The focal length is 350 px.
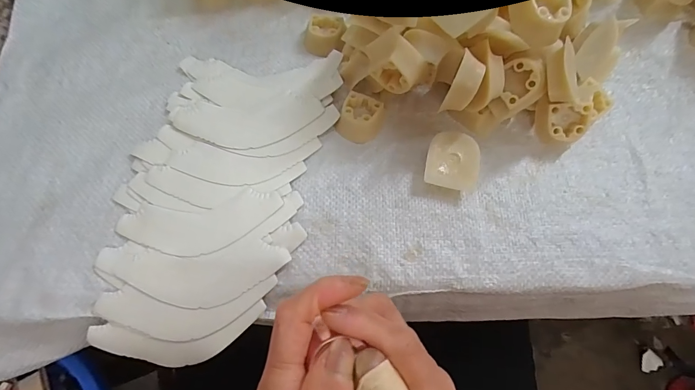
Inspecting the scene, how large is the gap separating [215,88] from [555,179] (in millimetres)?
293

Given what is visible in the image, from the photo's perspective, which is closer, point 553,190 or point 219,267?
point 219,267

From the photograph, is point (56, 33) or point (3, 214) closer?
point (3, 214)

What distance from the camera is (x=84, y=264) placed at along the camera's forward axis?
24.1cm

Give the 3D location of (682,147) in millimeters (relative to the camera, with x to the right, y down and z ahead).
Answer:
(279, -40, 291)

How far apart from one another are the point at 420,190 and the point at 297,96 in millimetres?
128

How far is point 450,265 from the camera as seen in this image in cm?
25.3

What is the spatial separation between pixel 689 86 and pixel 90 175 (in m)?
0.52

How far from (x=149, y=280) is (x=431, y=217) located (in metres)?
0.21

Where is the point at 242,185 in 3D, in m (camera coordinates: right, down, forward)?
(-0.080, -0.008, 0.264)

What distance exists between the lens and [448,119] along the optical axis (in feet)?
0.98

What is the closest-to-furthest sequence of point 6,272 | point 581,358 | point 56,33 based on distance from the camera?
point 6,272 < point 56,33 < point 581,358

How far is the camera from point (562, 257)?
0.26 meters

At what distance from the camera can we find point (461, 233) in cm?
26.2

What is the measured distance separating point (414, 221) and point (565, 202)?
0.12m

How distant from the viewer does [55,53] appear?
0.31m

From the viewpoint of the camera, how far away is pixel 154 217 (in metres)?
0.25

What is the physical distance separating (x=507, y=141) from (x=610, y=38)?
11.0 centimetres

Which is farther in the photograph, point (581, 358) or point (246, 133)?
point (581, 358)

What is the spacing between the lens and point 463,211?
268 millimetres

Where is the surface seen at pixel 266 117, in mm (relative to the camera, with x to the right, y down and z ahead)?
(-67, -64, 286)

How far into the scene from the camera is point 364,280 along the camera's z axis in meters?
0.16

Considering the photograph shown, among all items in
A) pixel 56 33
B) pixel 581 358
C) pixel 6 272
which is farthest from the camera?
pixel 581 358
